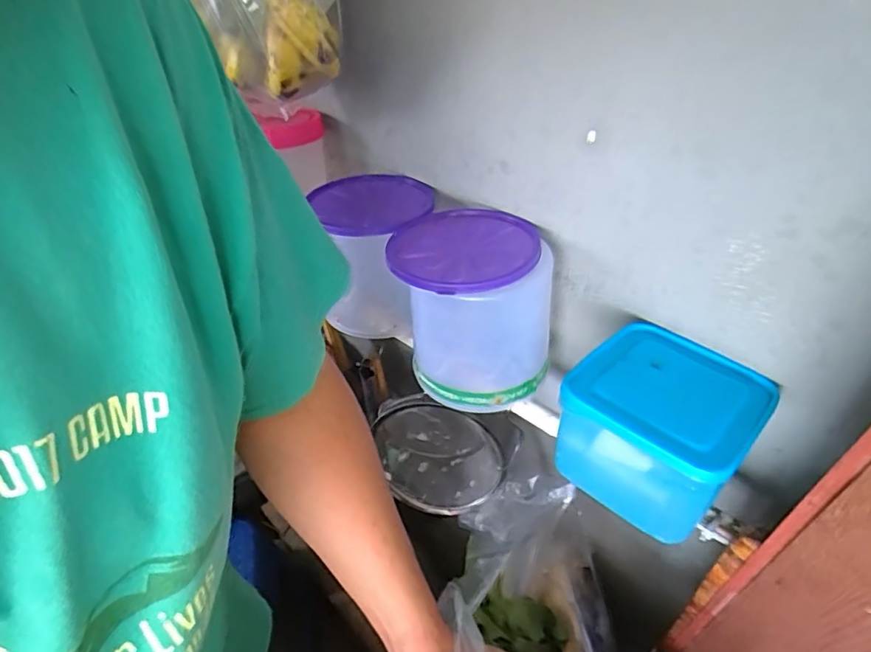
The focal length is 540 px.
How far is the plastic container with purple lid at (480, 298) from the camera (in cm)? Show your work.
Opposite edges: (468, 208), (468, 412)
True size ≈ 20.3 cm
Size in the image = 412 - 208 = 204 px
Distance from the camera = focal length × true size / size in the image = 540 × 20.3 / 204 = 53.7 cm
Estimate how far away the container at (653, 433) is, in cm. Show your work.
Opposite edges: (707, 347), (601, 505)
True size ≈ 15.2 cm
Size in the image = √((707 - 601)² + (505 - 347)²) = 190 px
Distance from the camera = focal length × true size / size in the image = 540 × 15.2 / 190 = 43.2 cm
